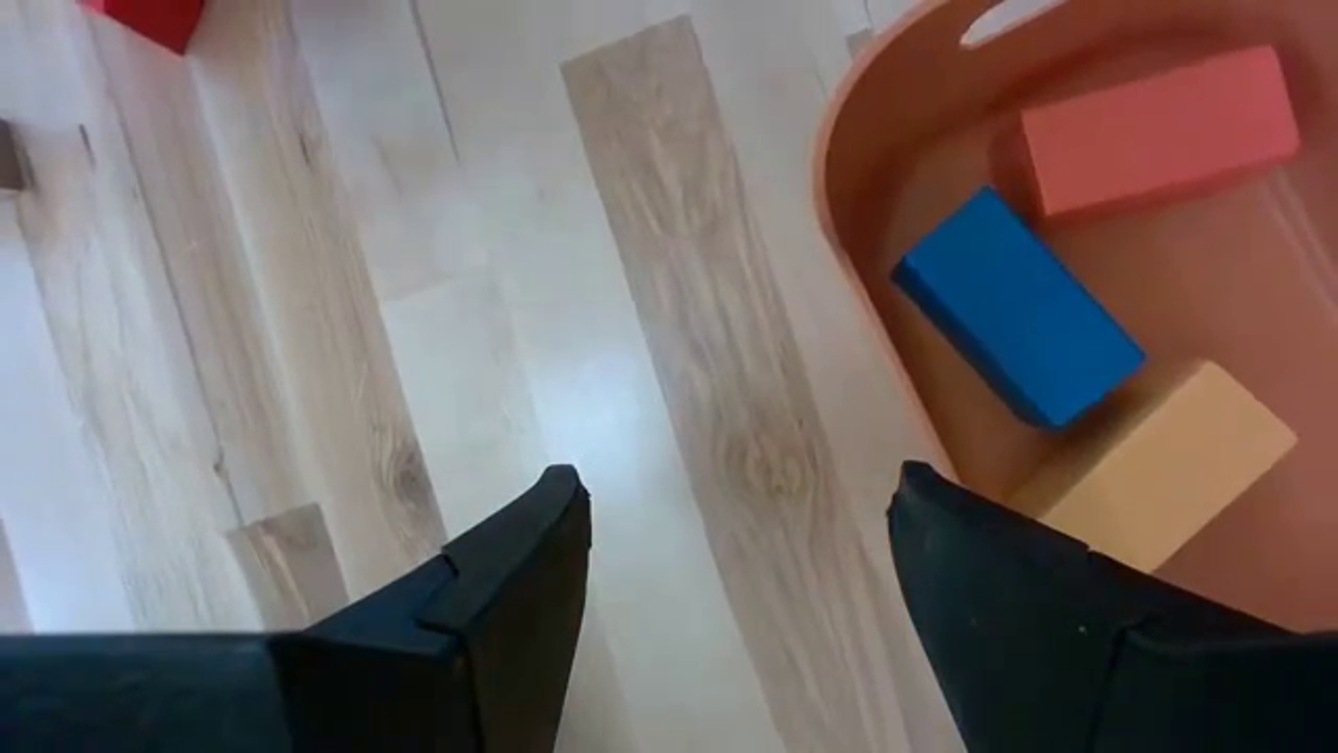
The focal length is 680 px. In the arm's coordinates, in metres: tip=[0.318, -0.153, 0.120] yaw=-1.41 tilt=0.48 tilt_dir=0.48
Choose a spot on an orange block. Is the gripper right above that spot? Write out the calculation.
Orange block: pixel (1144, 143)
Where the gripper would land: (762, 478)
Offset right in the image ≈ 0.099 m
Offset up in the image ≈ 0.086 m
Image right, in the arm's axes = (cos(yaw), sin(yaw)) = (cos(-1.41), sin(-1.41)) = (0.160, -0.987)
Image up, in the arm's axes = (-sin(yaw), cos(yaw)) = (0.987, 0.160)
Move = offset right × image right + offset up × image up = 0.099 × (0.160, -0.987) + 0.086 × (0.987, 0.160) = (0.101, -0.084) m
Goal = tip + move = (0.318, -0.153) + (0.101, -0.084) = (0.419, -0.237) m
Length of the move = √(0.101² + (-0.084)²) = 0.131 m
Lined up (within 0.02 m)? 0.131 ≥ 0.02, so no
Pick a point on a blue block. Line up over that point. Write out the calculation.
Blue block: pixel (1025, 323)
Where the gripper would land: (762, 478)
Offset right in the image ≈ 0.070 m
Offset up in the image ≈ 0.041 m
Image right, in the arm's axes = (cos(yaw), sin(yaw)) = (cos(-1.41), sin(-1.41)) = (0.160, -0.987)
Image up, in the arm's axes = (-sin(yaw), cos(yaw)) = (0.987, 0.160)
Move = offset right × image right + offset up × image up = 0.070 × (0.160, -0.987) + 0.041 × (0.987, 0.160) = (0.052, -0.063) m
Goal = tip + move = (0.318, -0.153) + (0.052, -0.063) = (0.370, -0.216) m
Length of the move = √(0.052² + (-0.063)²) = 0.082 m
Lined up before the move (within 0.02 m)? 0.082 ≥ 0.02, so no
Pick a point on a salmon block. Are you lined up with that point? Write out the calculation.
Salmon block: pixel (1182, 440)
Where the gripper would land: (762, 478)
Offset right in the image ≈ 0.106 m
Offset up in the image ≈ 0.011 m
Image right, in the arm's axes = (cos(yaw), sin(yaw)) = (cos(-1.41), sin(-1.41)) = (0.160, -0.987)
Image up, in the arm's axes = (-sin(yaw), cos(yaw)) = (0.987, 0.160)
Move = offset right × image right + offset up × image up = 0.106 × (0.160, -0.987) + 0.011 × (0.987, 0.160) = (0.028, -0.103) m
Goal = tip + move = (0.318, -0.153) + (0.028, -0.103) = (0.346, -0.256) m
Length of the move = √(0.028² + (-0.103)²) = 0.107 m
Lined up (within 0.02 m)? 0.107 ≥ 0.02, so no
